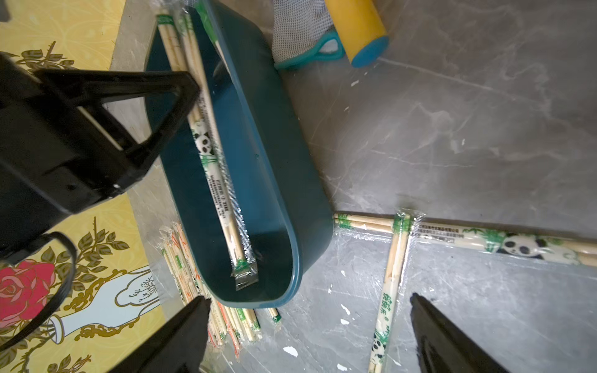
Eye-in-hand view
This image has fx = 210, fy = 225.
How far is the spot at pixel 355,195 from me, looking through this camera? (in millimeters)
169 millimeters
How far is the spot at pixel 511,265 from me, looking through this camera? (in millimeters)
120 millimeters
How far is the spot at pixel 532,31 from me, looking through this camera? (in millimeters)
101 millimeters
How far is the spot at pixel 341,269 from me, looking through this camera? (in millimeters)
192 millimeters
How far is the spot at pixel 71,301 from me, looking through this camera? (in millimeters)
513 millimeters
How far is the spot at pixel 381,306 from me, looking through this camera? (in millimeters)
171 millimeters
